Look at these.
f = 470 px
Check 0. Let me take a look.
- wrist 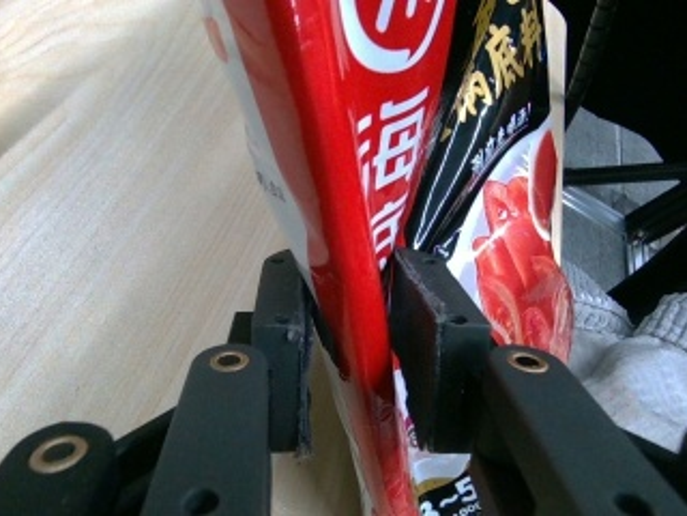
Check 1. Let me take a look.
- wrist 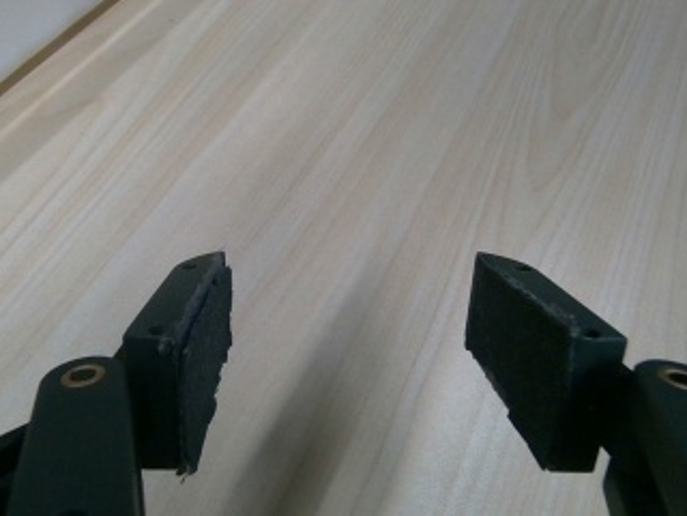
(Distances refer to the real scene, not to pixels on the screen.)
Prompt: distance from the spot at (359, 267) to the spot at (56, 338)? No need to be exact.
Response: It comes to 4 inches.

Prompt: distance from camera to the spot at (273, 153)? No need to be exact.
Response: Roughly 7 inches from the viewpoint.

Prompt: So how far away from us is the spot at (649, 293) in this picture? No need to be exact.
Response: The depth is 7 inches.

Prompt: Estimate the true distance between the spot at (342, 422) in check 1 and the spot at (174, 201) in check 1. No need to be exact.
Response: Straight line: 4 inches.

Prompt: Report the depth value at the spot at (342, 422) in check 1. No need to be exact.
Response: 6 inches or so.

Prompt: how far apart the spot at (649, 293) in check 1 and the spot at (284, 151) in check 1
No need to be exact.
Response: It comes to 6 inches.

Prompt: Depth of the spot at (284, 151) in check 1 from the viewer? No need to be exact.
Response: 7 inches from the camera.

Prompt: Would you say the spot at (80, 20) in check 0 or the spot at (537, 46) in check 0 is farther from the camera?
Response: The spot at (80, 20) in check 0 is further.

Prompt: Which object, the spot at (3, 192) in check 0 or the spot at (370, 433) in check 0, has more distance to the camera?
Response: That would be the spot at (3, 192) in check 0.

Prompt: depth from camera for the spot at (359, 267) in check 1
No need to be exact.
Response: Approximately 7 inches.

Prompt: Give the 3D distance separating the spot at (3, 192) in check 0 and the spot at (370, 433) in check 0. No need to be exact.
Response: Best guess: 6 inches.

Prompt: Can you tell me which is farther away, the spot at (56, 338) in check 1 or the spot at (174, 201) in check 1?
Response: the spot at (174, 201) in check 1

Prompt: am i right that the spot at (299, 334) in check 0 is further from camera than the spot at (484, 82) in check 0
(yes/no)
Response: No.

